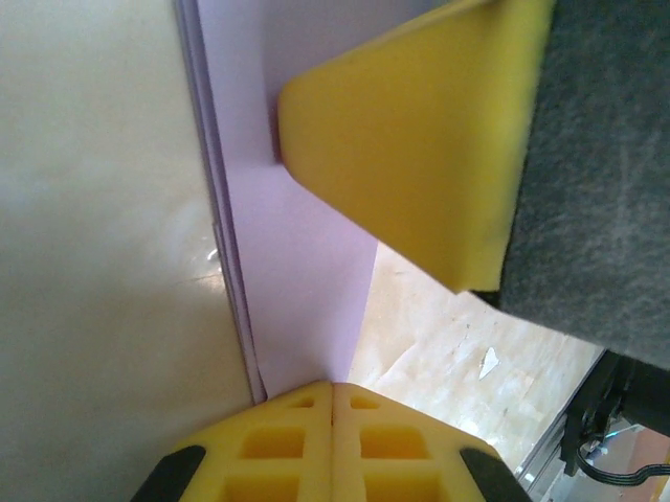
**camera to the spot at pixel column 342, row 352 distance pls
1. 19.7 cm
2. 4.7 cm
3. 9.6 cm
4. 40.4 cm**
3

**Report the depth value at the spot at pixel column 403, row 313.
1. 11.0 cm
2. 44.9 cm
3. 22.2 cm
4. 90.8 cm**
1

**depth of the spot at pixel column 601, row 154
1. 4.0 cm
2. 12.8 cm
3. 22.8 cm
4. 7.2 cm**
1

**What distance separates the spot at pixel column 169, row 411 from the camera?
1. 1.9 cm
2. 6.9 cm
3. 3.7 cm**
2

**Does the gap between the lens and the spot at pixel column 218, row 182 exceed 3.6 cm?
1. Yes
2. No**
1

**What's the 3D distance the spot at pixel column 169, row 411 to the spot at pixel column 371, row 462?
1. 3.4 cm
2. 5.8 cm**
1

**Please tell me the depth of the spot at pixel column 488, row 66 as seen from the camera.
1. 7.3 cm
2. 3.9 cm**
2

